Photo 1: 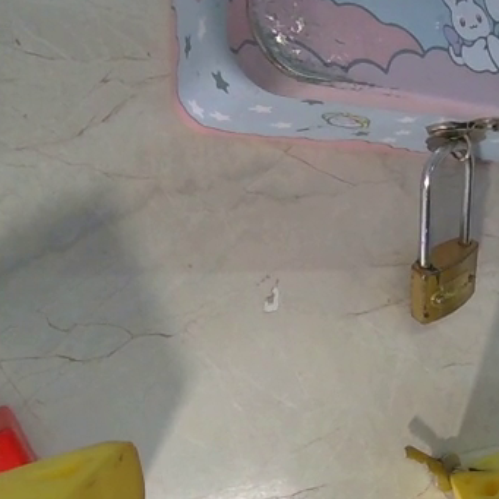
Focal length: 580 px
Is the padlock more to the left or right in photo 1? Right.
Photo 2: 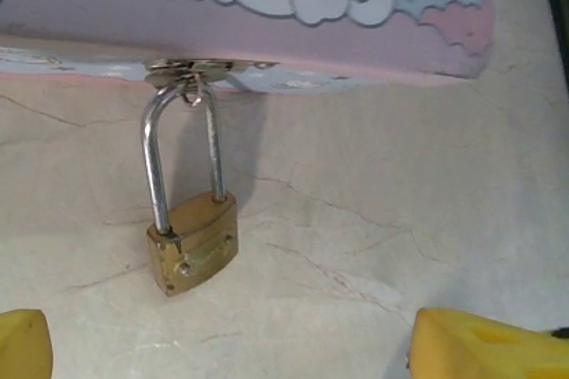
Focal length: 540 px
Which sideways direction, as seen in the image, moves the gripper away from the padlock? Right.
